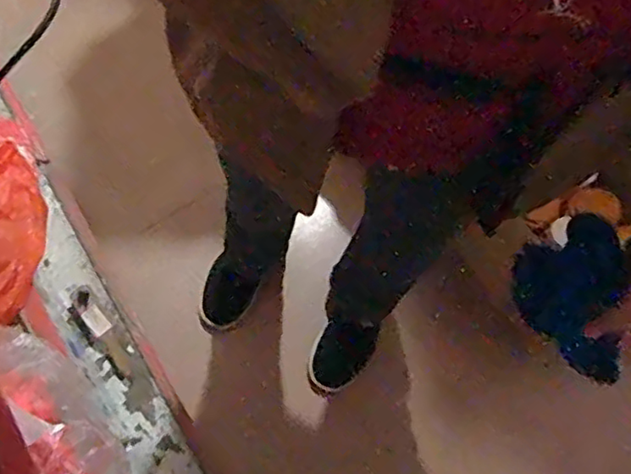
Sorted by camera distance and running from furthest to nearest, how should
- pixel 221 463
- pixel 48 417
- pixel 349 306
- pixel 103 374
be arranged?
pixel 349 306
pixel 221 463
pixel 103 374
pixel 48 417

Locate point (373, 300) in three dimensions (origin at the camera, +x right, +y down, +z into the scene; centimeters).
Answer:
(11.1, 12.4, 121.5)

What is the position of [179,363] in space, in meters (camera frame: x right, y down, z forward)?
(-0.257, 0.237, 1.138)

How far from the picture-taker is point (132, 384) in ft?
3.261

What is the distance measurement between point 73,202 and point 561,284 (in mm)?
856

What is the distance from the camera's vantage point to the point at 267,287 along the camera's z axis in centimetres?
121.1

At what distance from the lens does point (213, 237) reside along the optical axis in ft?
4.029

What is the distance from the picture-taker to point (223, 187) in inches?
50.88

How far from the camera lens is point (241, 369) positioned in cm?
115.6

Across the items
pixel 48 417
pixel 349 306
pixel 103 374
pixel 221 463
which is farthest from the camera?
pixel 349 306

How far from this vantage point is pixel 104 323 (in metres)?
1.003

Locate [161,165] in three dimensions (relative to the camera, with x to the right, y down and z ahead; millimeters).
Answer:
(-322, -148, 1256)

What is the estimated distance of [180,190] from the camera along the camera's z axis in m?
1.259

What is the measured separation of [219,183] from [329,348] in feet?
1.354

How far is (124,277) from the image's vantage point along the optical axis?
1.167 m

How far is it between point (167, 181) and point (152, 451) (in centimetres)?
54.7

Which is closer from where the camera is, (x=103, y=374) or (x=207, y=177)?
(x=103, y=374)

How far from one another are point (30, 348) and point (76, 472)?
153 millimetres

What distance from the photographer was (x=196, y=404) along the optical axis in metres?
1.110

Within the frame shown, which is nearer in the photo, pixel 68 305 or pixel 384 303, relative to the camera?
pixel 68 305

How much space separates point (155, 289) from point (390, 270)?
45.9 cm

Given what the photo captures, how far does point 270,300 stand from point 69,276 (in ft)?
1.246
